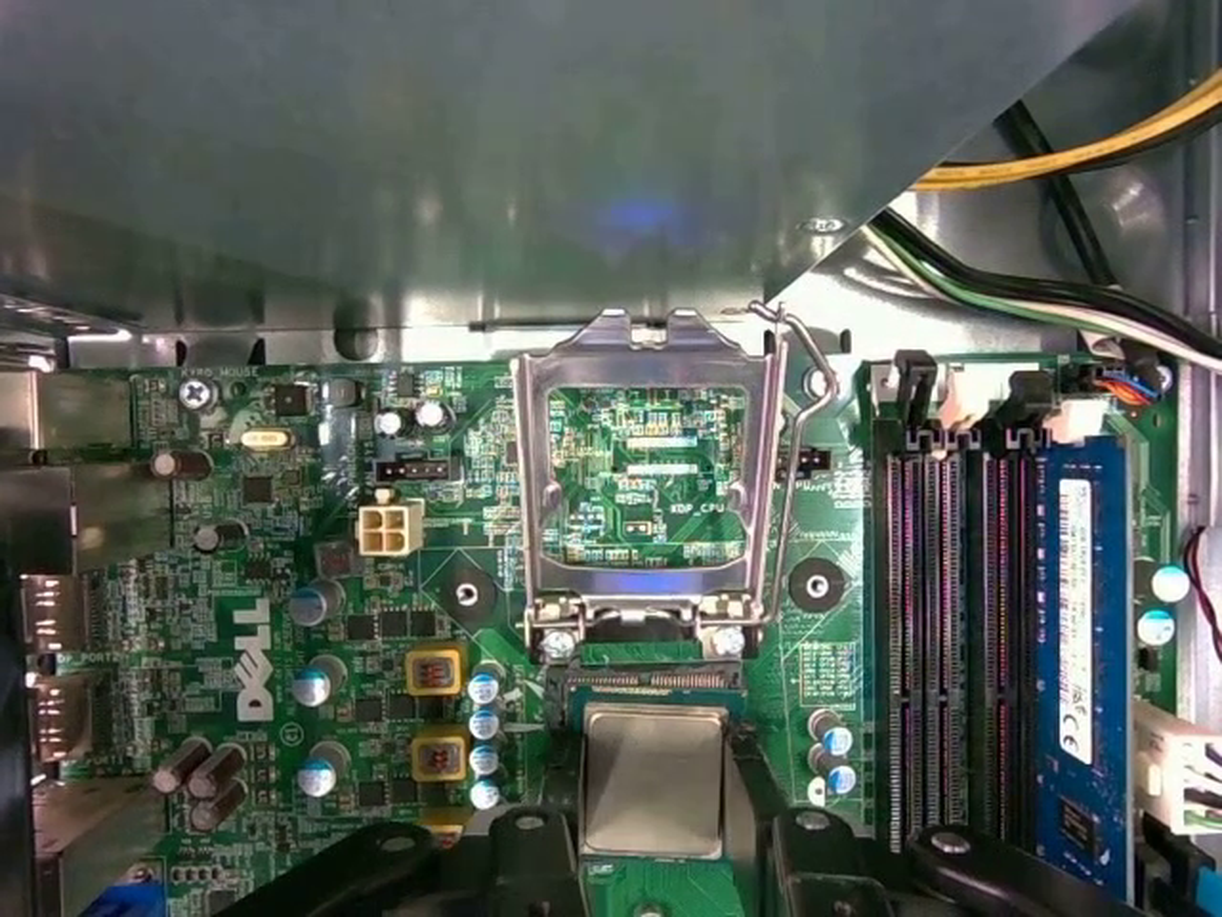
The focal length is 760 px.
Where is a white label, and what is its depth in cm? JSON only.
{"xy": [1075, 491], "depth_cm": 14.3}
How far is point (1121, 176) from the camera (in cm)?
17.3
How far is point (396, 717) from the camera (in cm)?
16.2
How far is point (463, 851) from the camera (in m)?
0.104
